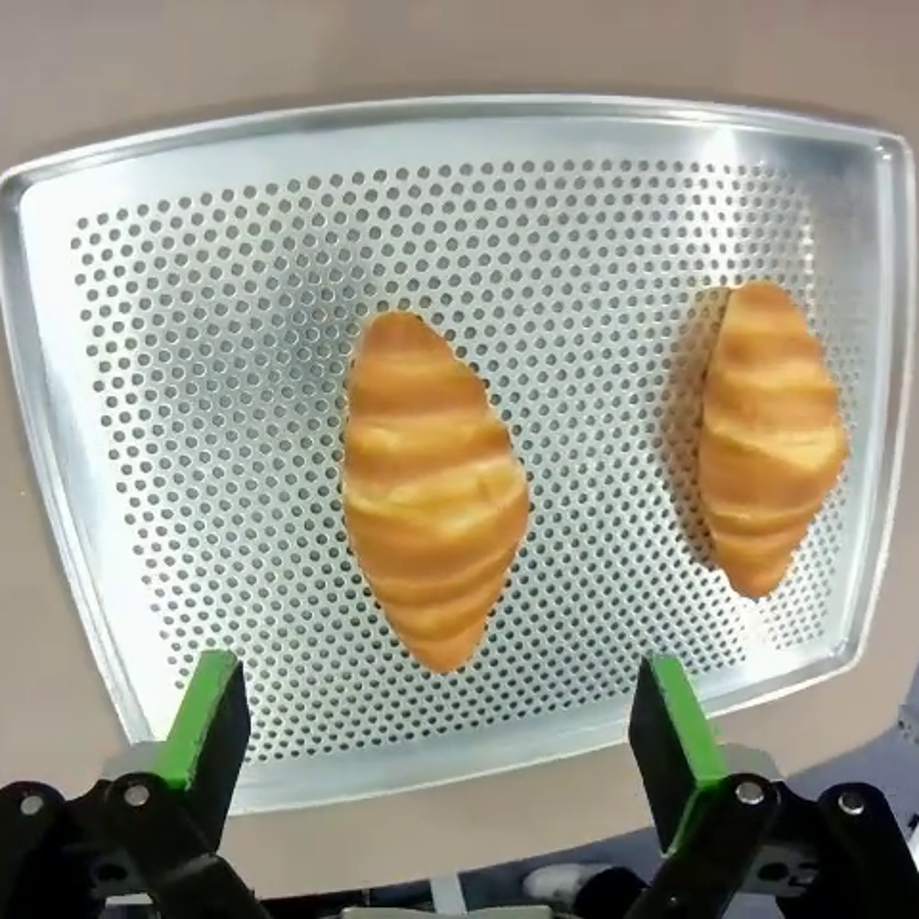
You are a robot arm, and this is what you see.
Suppose the robot's fingers can barely span the perforated metal tray at (194, 272). Would they span the croissant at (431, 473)? yes
If a slot were cut just big enough for the perforated metal tray at (194, 272) to pass through lying flat, could the croissant also pass through it? yes
